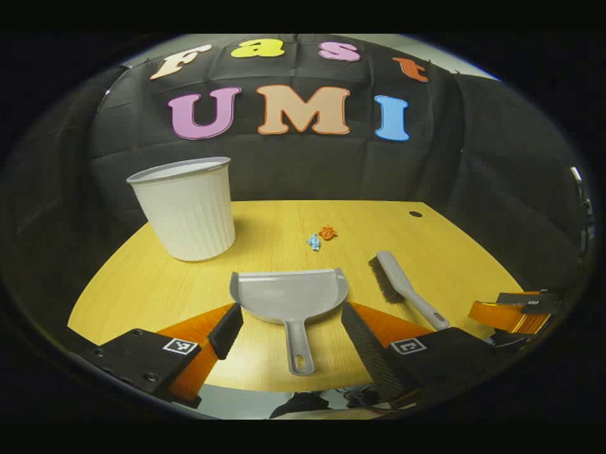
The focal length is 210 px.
How far is the surface at (450, 230) to the surface at (163, 293)? (Unit: inches) Number only. -> 34.8
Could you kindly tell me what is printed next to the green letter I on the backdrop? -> The I is blue; the letter M is next to it.
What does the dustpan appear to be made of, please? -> The dustpan seems to be made of plastic.
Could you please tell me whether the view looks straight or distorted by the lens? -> Distorted, with a fisheye effect.
what is distance between the yellow desktop at (155, 290) and the surface at (250, 311)
(Unit: inches) Number only. -> 9.2
If I'm looking through this camera, how far away is the yellow desktop at (155, 290)? (Unit: inches) Number only. -> 12.8
